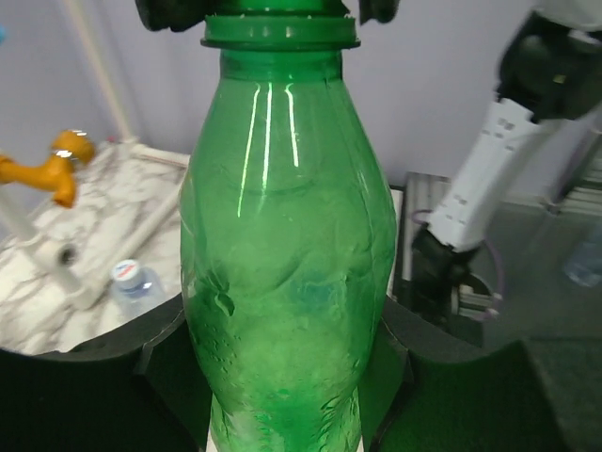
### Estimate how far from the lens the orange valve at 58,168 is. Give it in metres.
Approx. 0.359 metres

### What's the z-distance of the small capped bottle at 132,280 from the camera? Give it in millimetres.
Approx. 425 millimetres

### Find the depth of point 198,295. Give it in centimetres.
Approx. 8.3 centimetres

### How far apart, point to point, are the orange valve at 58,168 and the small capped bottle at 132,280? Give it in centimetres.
Approx. 14.2 centimetres

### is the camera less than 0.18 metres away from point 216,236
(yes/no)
Yes

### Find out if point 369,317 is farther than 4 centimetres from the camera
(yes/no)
Yes

